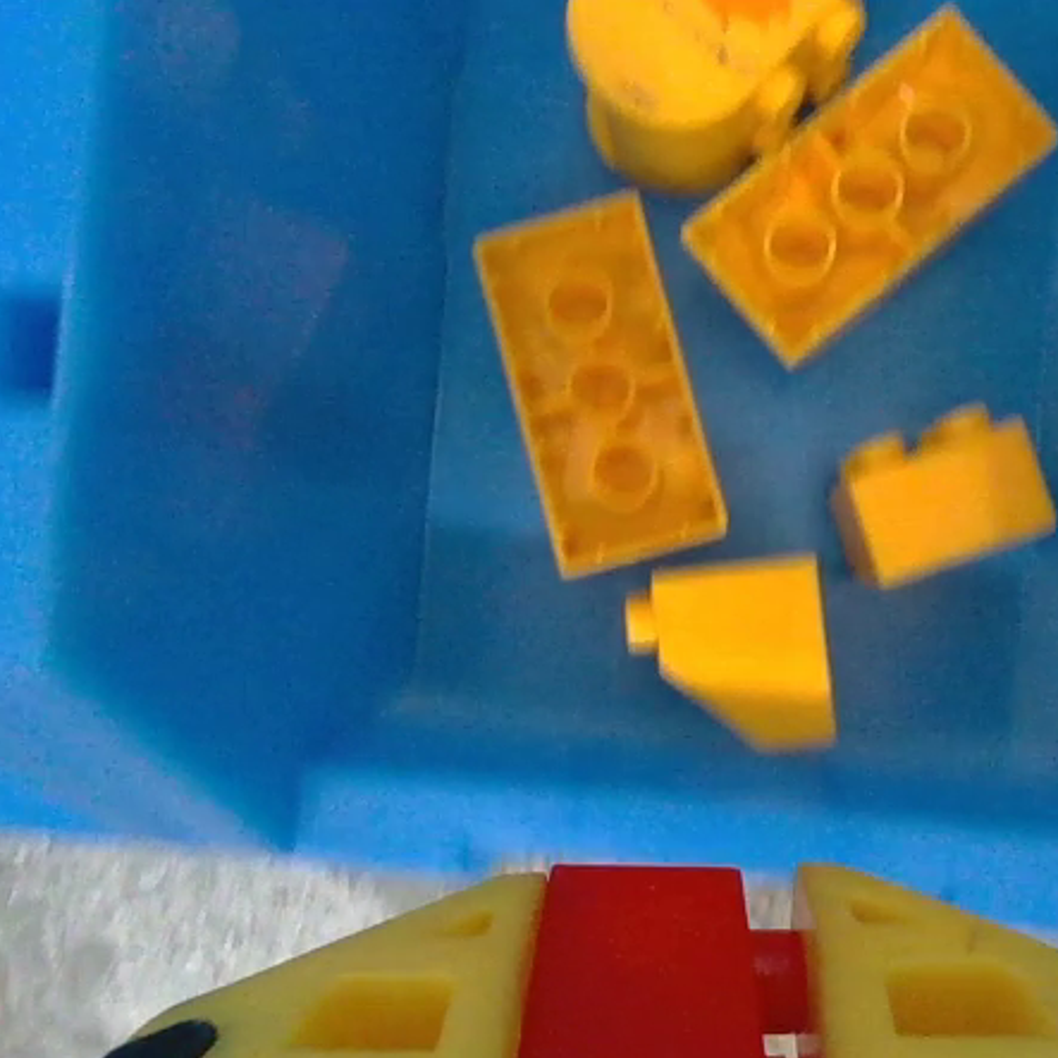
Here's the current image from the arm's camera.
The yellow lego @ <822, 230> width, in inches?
1.3 in
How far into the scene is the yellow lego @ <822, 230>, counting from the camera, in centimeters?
17.0 cm
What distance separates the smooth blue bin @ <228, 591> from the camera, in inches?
4.8 in
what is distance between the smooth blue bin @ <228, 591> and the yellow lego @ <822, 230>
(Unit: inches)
4.7 in
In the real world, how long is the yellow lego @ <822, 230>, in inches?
2.5 in
